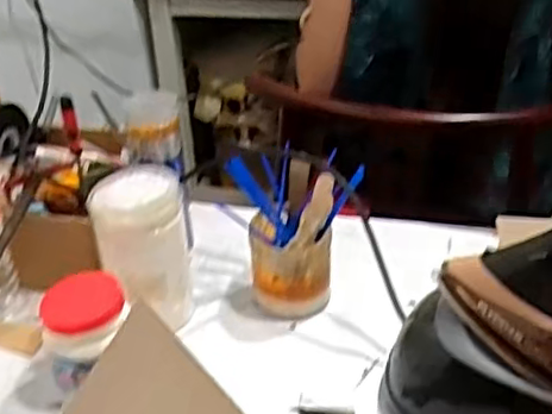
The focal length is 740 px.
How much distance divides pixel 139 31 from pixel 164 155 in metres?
1.033

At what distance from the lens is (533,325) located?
56.6 cm

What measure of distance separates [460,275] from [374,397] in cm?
14.8

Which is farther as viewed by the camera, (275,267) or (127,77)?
(127,77)

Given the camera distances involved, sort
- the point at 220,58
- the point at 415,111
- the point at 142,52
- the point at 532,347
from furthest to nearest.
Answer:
1. the point at 220,58
2. the point at 142,52
3. the point at 415,111
4. the point at 532,347

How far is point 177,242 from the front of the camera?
70.1 cm

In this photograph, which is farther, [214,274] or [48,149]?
[48,149]

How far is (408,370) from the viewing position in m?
0.630

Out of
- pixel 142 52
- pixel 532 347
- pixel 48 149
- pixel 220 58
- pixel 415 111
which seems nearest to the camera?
pixel 532 347

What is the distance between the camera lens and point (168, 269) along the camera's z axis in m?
0.701

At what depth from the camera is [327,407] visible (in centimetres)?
64.3

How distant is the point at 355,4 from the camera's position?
1.158 meters

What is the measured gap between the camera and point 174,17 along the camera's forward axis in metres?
1.791

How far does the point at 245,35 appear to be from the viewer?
189.3cm

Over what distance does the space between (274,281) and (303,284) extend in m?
0.030

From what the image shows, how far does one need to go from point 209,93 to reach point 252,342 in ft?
4.332

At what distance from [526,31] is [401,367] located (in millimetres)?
727

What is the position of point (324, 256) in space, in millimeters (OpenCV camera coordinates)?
(48, 49, 733)

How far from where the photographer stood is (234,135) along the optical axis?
1.979 metres

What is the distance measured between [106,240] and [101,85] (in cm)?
48.0

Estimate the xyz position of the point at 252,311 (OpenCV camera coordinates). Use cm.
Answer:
(-2.4, 10.7, 76.7)

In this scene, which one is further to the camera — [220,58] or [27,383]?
[220,58]

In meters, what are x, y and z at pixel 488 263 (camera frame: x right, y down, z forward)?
(0.165, 0.044, 0.573)
